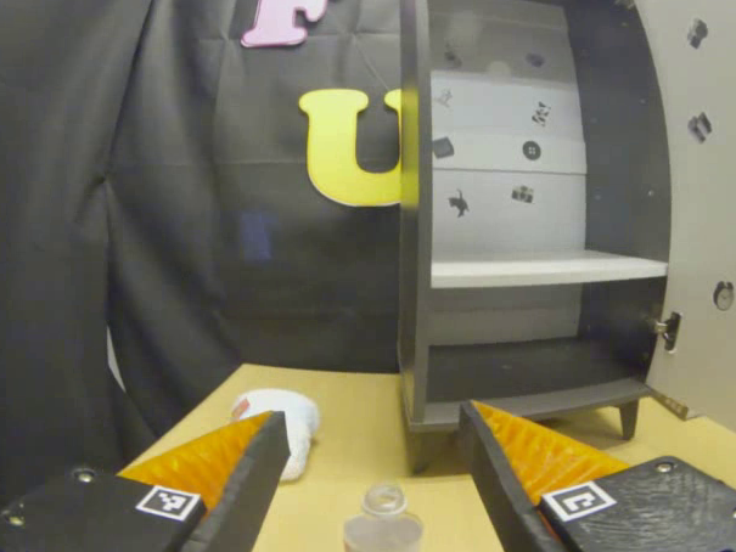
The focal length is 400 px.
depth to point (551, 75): 0.678 metres.
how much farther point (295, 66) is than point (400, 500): 0.615 metres.
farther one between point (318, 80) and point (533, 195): Point (318, 80).
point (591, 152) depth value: 0.676 metres.
